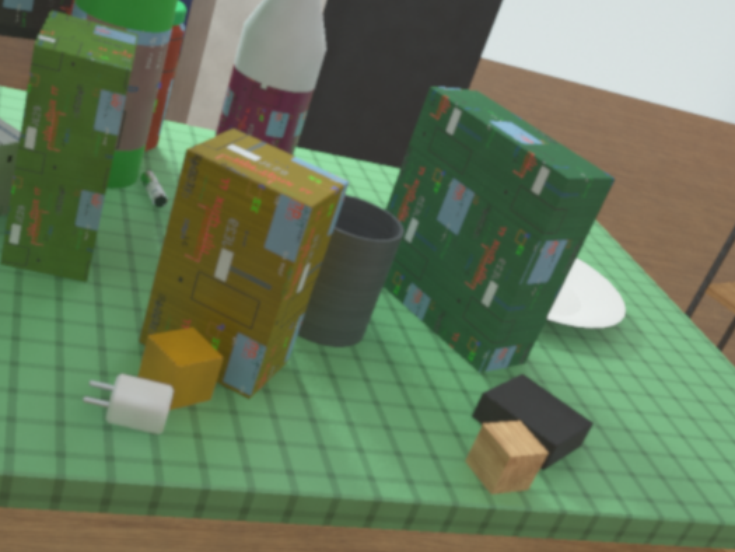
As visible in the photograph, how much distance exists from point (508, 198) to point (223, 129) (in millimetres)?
272

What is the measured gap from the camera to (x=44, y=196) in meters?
0.73

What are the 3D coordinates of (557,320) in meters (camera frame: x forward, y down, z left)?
(0.959, 0.043, -0.187)

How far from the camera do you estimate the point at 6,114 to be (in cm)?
100.5

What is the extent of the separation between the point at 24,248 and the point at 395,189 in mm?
341

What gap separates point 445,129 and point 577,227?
0.15 m

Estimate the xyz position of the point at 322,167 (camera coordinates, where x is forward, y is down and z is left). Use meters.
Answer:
(1.163, -0.128, 0.053)

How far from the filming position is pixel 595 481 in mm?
765

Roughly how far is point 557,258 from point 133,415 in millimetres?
386

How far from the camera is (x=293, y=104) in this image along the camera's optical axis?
2.895 feet

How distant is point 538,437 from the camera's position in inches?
29.57

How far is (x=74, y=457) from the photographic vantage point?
59.7 centimetres

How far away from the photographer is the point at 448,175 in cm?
86.7

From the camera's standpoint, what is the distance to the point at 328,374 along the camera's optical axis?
0.77 metres

